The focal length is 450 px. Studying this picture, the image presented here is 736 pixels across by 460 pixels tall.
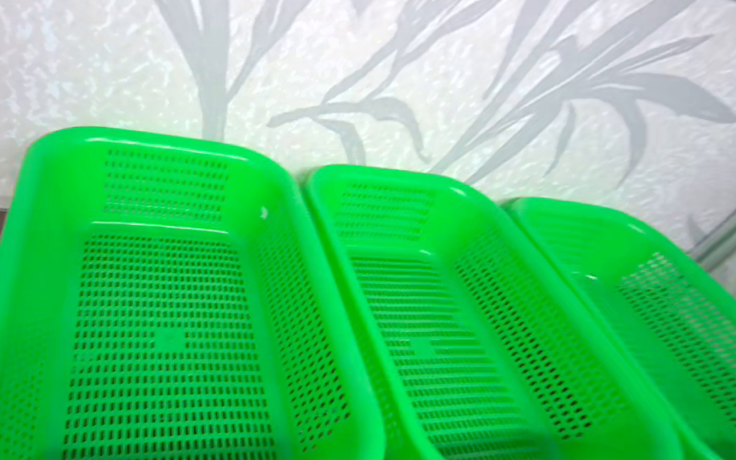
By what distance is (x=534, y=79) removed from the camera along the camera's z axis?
59.7cm

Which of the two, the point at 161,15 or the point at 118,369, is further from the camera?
the point at 161,15

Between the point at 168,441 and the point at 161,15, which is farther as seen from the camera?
the point at 161,15

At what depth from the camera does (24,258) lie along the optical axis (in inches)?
11.40

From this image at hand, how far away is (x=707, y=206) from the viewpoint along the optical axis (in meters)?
0.837

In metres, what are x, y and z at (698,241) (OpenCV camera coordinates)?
(0.519, 0.028, 0.891)

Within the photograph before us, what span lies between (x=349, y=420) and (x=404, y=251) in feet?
1.134

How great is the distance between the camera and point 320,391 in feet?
1.159

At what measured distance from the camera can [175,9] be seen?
0.415 meters

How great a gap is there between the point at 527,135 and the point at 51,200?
0.557 metres

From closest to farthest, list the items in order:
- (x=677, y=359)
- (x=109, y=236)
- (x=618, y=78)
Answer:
1. (x=109, y=236)
2. (x=618, y=78)
3. (x=677, y=359)

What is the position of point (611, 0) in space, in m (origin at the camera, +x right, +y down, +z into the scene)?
(0.235, -0.214, 0.566)

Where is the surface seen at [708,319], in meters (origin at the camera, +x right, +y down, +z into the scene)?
(0.418, 0.115, 0.688)

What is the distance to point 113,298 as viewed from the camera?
0.389 meters

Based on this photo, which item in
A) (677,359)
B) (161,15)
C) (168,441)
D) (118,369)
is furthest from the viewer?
(677,359)

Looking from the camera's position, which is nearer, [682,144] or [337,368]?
[337,368]

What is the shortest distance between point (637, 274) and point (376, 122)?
45.9 cm

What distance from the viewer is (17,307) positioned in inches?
10.39

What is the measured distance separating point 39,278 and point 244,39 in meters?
0.288

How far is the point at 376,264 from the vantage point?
0.603 m

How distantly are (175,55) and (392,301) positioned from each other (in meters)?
0.351

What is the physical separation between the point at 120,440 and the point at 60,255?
18.7 centimetres

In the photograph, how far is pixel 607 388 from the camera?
1.579 ft
